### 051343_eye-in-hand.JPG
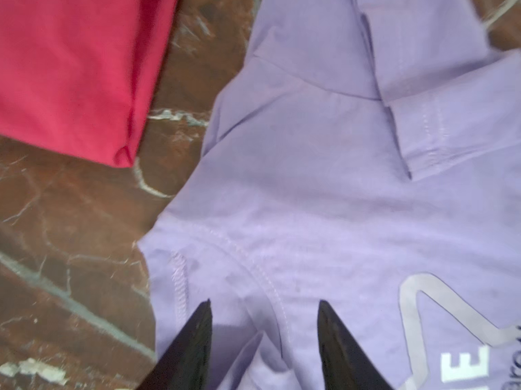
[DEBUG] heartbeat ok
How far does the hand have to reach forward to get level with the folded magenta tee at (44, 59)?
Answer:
6.3 cm
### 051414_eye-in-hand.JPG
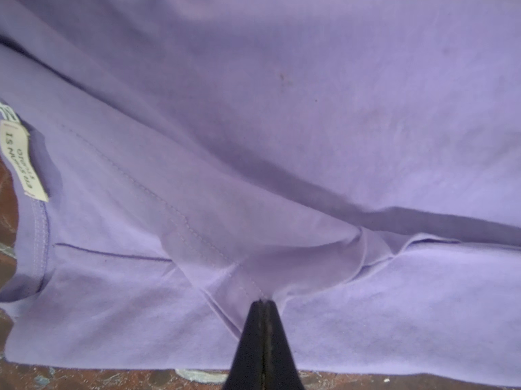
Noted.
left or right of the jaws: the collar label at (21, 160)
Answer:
left
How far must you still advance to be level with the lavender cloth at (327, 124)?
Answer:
5.0 cm
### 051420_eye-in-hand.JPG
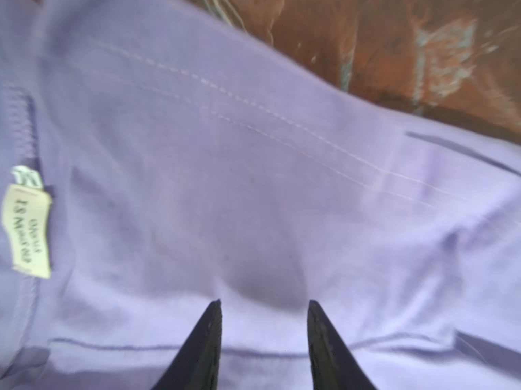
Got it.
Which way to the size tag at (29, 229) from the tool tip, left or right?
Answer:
left
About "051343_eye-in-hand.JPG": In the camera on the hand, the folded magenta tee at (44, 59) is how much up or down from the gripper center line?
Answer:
up by 8.9 cm
